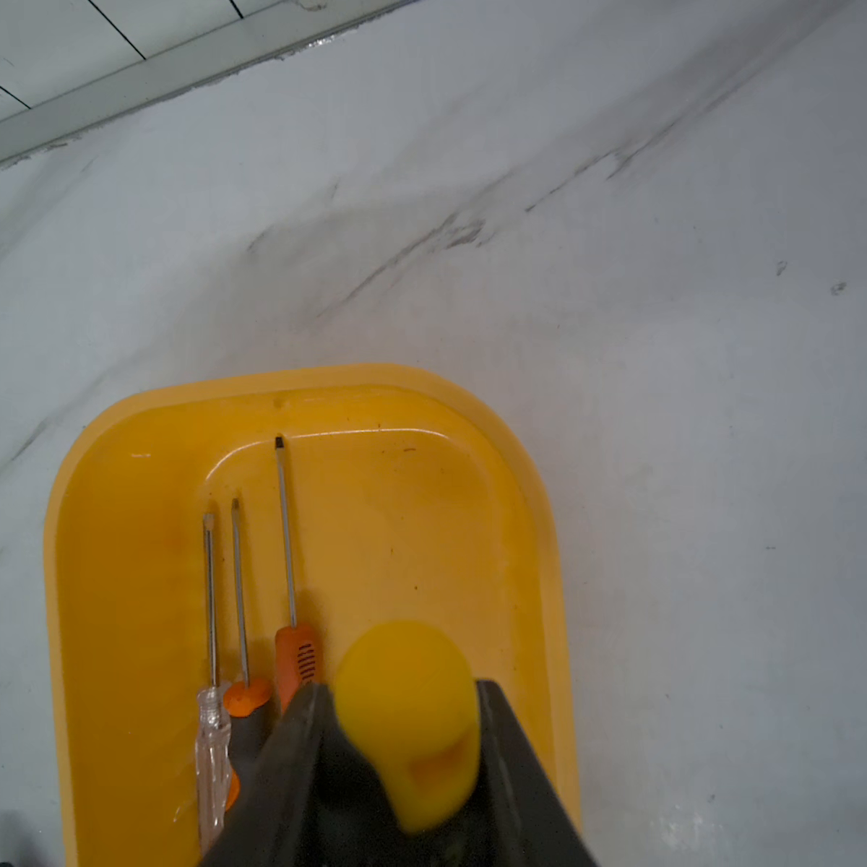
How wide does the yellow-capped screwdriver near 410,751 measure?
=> 0.019 metres.
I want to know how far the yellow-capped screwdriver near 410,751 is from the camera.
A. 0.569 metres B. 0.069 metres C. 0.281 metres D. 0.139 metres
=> B
